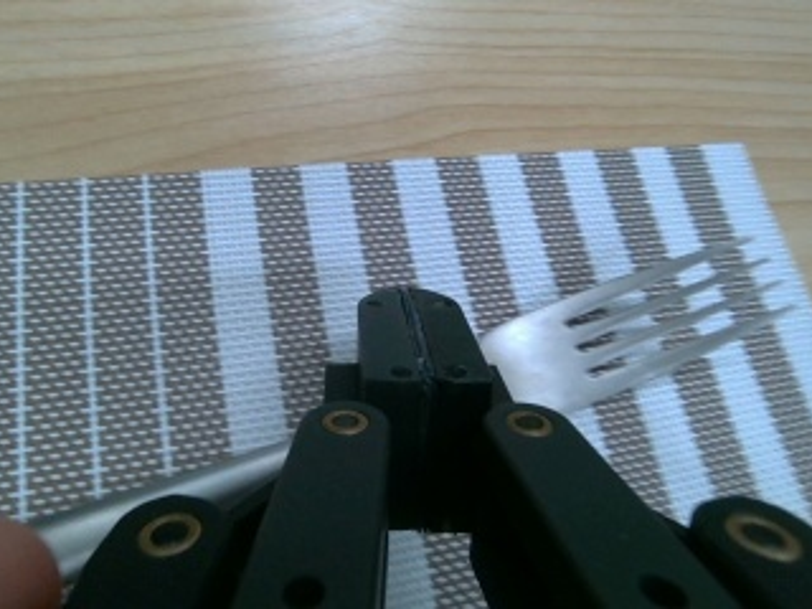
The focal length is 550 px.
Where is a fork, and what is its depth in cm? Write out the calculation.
Pixel: (569, 351)
Edge pixels: (617, 280), (654, 374)
Span in the image = √((654 - 617)² + (374 - 280)²) = 101 px
Actual span ≈ 2.4 cm
Distance = focal length · actual span / span in the image = 550 · 2.4 / 101 = 13.1 cm
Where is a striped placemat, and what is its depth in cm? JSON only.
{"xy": [85, 328], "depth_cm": 11.0}
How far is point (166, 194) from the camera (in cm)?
12.3
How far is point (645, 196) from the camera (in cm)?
14.6
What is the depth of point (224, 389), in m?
0.11
